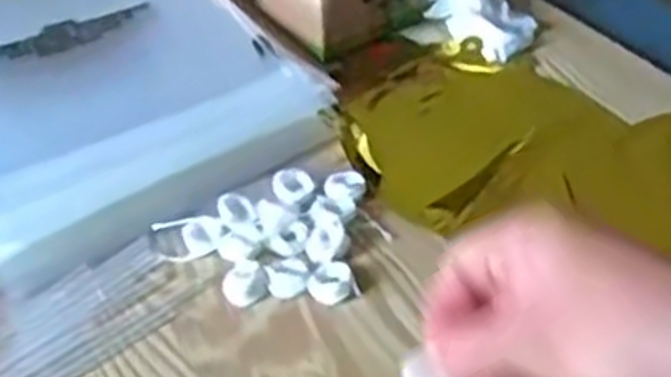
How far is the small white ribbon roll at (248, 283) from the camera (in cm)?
47.7
